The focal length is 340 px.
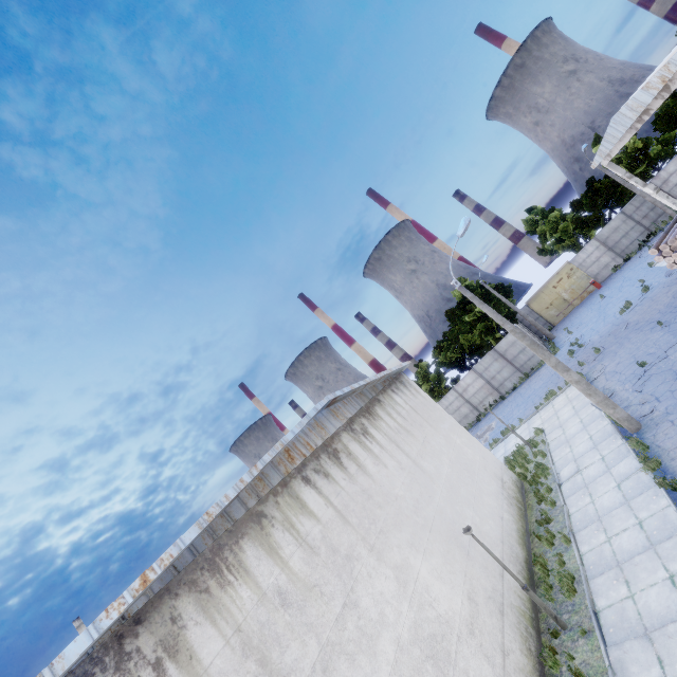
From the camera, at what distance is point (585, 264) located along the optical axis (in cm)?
3475

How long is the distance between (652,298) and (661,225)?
16.4 metres

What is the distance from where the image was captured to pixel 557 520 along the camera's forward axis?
41.2 feet

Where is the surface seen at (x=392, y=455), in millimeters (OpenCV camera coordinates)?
(1929, 4138, 11984)

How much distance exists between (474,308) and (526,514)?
75.6 ft

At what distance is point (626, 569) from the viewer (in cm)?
894

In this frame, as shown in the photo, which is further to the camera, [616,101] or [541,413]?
[616,101]

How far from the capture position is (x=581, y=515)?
1180 cm

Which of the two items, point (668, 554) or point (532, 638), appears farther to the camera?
point (532, 638)

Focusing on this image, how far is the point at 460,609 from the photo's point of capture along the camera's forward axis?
8.57 meters

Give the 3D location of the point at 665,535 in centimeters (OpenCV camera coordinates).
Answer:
(849, 511, 877)

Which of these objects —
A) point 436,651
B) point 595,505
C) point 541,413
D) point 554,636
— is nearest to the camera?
point 436,651

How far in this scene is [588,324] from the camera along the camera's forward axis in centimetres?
2767

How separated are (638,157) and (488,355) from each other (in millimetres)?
25574

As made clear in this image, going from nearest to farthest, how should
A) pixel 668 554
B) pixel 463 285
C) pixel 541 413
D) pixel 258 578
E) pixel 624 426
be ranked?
pixel 258 578
pixel 668 554
pixel 624 426
pixel 541 413
pixel 463 285

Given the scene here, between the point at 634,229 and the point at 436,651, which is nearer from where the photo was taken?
the point at 436,651

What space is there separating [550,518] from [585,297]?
100 ft

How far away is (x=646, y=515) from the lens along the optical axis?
9688mm

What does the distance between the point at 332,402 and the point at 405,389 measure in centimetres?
623

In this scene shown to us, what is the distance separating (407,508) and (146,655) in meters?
7.38

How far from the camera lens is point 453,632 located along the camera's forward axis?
795 centimetres

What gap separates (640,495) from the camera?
34.1 feet

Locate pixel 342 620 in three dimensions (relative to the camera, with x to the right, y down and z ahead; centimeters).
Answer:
(7, 557, 669)
